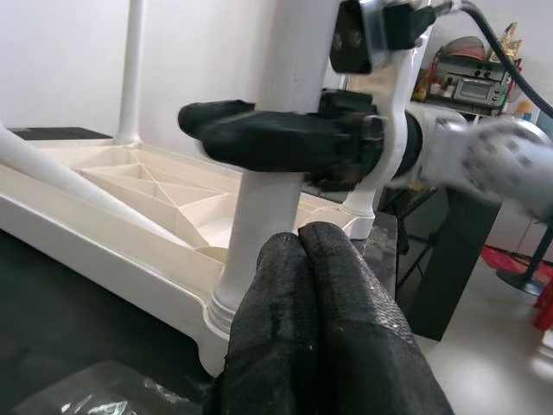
What is the distance between the spot at [487, 130] and the spot at [284, 284], measured point to point? (in millimeters) Number only. 226
How far back from the lens is the spot at [487, 130]? (in millimeters) Number only. 233
Need to know how much deeper the spot at [130, 310] is than the spot at [284, 284]. (in millimeters) Number only. 212
camera to the spot at [297, 267] distance pls
(in millimeters) Number only. 73
Am I right that the spot at [80, 301] is closer to the camera than the spot at [336, 232], or not? Write 1 for yes and 0 for no. 0
In this picture, how far from the camera is the spot at [301, 94]? (in millimeters) Number only. 195
